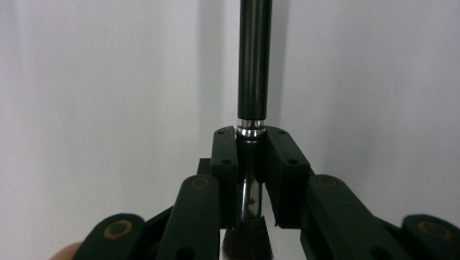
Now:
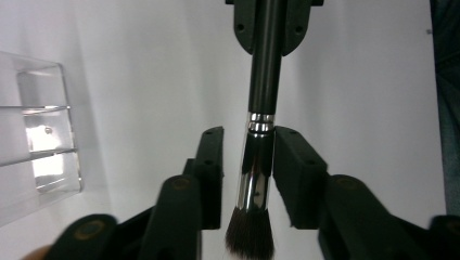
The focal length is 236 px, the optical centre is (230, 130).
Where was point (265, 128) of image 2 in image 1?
moved
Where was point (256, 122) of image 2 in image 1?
moved
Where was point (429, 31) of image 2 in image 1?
out of view
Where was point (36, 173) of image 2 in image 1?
out of view
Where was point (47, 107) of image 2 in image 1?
out of view
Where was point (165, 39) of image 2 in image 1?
out of view
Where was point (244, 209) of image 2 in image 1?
moved
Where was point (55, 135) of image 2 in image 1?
out of view
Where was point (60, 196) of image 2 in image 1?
out of view
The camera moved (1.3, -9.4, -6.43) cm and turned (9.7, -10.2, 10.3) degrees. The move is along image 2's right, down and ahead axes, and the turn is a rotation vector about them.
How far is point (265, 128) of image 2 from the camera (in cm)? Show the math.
In image 1: it moved, so can't triangulate
Estimated depth ≈ 9.2 cm
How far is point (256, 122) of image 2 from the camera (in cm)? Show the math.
In image 1: it moved, so can't triangulate
Estimated depth ≈ 9.2 cm
